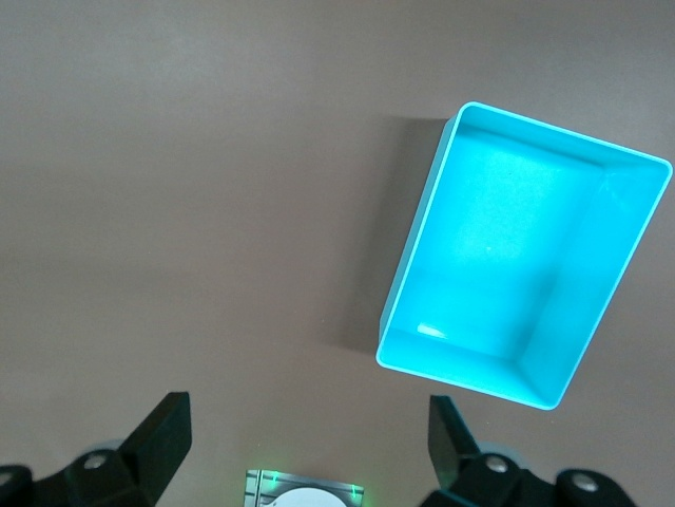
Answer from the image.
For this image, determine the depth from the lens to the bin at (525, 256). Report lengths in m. 0.560 metres
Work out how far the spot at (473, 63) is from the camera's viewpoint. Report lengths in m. 0.503 metres
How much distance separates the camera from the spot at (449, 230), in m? 0.556 metres
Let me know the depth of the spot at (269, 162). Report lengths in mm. 542 millimetres
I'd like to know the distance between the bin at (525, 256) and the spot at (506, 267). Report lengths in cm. 3.0 centimetres
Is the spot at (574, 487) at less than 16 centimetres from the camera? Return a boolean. true
